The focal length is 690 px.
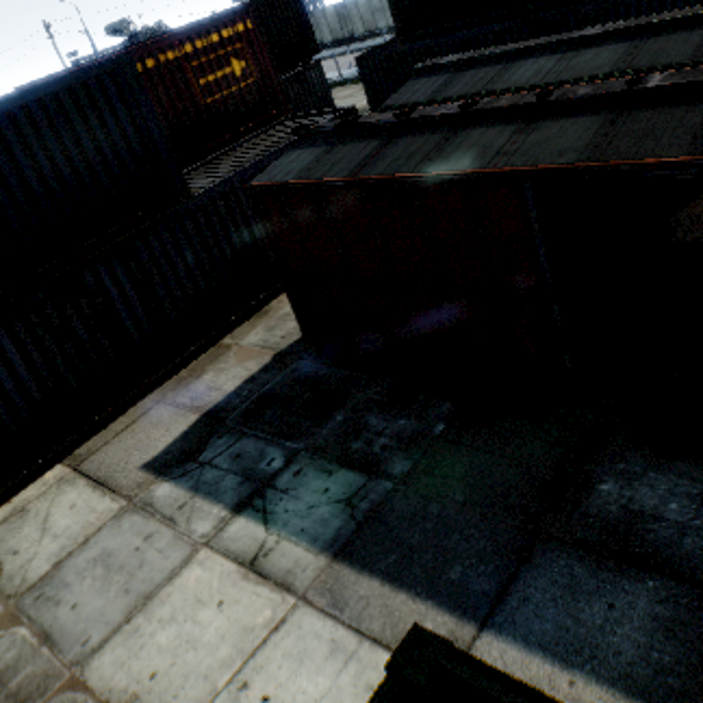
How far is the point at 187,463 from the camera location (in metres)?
11.4

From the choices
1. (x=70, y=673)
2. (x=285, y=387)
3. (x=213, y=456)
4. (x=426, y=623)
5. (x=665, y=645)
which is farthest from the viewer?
(x=285, y=387)

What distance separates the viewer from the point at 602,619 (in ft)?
23.1

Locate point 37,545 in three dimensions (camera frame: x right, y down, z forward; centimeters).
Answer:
(-475, 287, 1080)

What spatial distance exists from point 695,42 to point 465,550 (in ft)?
25.3

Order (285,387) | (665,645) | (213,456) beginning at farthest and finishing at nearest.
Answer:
1. (285,387)
2. (213,456)
3. (665,645)

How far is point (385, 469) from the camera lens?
978 cm

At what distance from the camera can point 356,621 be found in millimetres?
7890

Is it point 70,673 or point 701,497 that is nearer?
point 701,497

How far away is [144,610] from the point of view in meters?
8.99

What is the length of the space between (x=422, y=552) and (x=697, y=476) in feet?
10.5

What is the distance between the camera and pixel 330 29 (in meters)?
55.7

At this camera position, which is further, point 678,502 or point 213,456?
point 213,456

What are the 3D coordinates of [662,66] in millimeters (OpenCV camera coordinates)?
(4383, -4041, 9478)

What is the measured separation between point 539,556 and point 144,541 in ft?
17.9

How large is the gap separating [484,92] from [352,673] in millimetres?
8913

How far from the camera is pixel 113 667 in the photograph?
8415mm

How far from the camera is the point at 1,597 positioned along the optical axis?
1006 cm

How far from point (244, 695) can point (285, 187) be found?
673 cm

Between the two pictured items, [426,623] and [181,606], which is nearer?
[426,623]

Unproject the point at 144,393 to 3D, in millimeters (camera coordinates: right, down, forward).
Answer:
(-4082, 766, 13744)

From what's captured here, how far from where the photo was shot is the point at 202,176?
15664 millimetres

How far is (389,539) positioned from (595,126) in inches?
214
